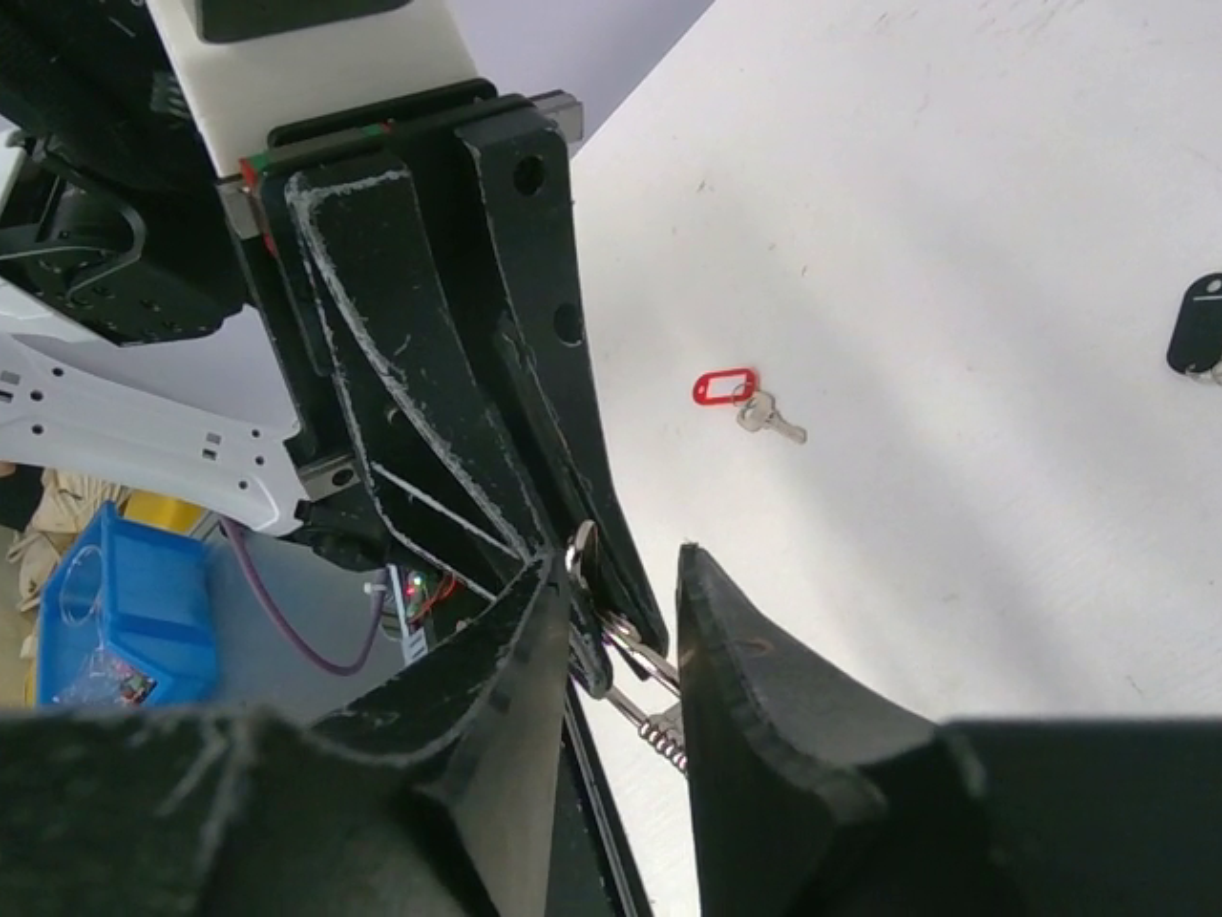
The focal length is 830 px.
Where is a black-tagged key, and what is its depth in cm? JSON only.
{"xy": [1209, 304], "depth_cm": 36.2}
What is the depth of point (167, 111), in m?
0.208
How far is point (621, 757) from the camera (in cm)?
49.0
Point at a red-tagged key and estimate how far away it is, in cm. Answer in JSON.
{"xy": [726, 386], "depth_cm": 52.8}
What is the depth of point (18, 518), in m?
2.632
